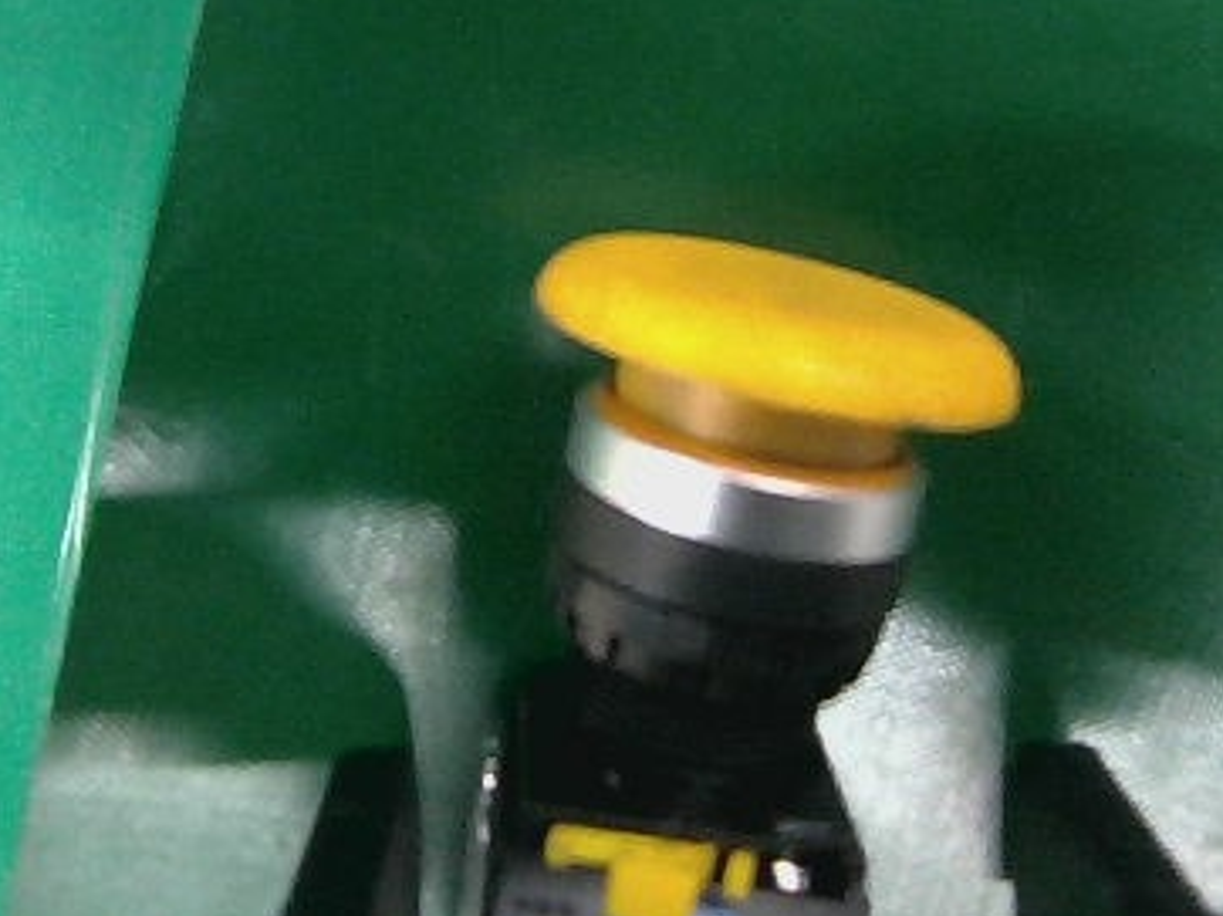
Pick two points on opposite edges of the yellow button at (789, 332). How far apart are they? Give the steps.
True span ≈ 4.0 cm
Opposite edges: (544, 272), (1019, 390)
Span in pixels = sqrt((1019 - 544)^2 + (390 - 272)^2) = 489 px
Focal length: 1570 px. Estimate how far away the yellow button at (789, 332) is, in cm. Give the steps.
Depth = focal length * true span / span in pixels = 1570 * 4.0 / 489 = 12.8 cm
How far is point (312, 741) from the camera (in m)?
0.15
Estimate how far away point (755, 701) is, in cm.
12.9
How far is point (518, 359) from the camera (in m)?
0.14
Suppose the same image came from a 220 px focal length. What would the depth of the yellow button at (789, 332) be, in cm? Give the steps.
Depth = focal length * true span / span in pixels = 220 * 4.0 / 489 = 1.8 cm
